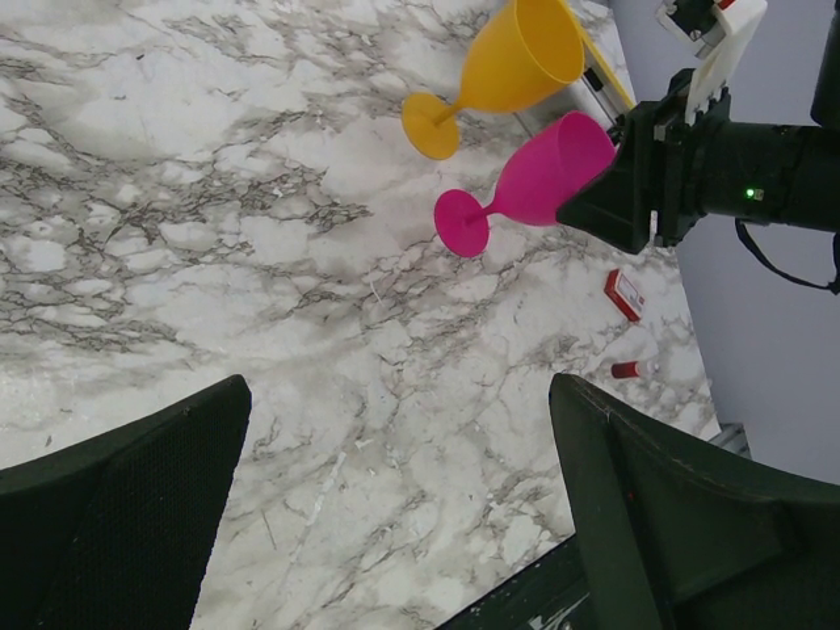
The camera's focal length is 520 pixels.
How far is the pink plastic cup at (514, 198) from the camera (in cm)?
48.8
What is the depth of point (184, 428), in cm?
10.7
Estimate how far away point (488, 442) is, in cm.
52.1
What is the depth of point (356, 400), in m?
0.441
